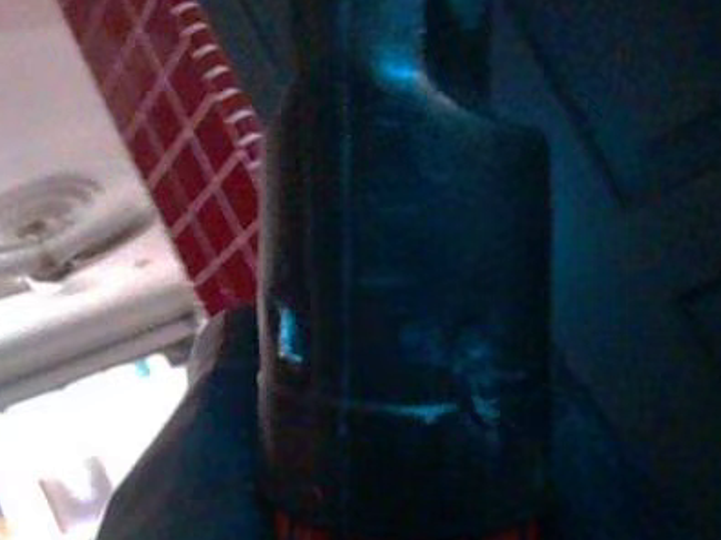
[request] Find the depth of point <460, 303>.
a) 8 cm
b) 6 cm
[reply] b) 6 cm
[request] is the camera less than 15 cm away from point <566, 467>
a) Yes
b) No
[reply] a) Yes
[request] Is point <404, 418> less than 10 cm from the camera?
a) Yes
b) No
[reply] a) Yes
[request] Let me know the depth of point <161, 199>.
a) 35 cm
b) 63 cm
[reply] b) 63 cm
[request] What depth does the camera see point <236, 181> at?
a) 19 cm
b) 55 cm
c) 32 cm
[reply] b) 55 cm
[request] distance point <205, 508> and point <566, 467>
In centimetres, please. Roughly is fine.
[reply] 3 cm
[request] Depth estimate for point <205, 508>, please.
a) 6 cm
b) 3 cm
c) 1 cm
d) 2 cm
[reply] a) 6 cm
[request] I need to know: is point <218, 170> over 40 cm from the camera?
a) No
b) Yes
[reply] b) Yes
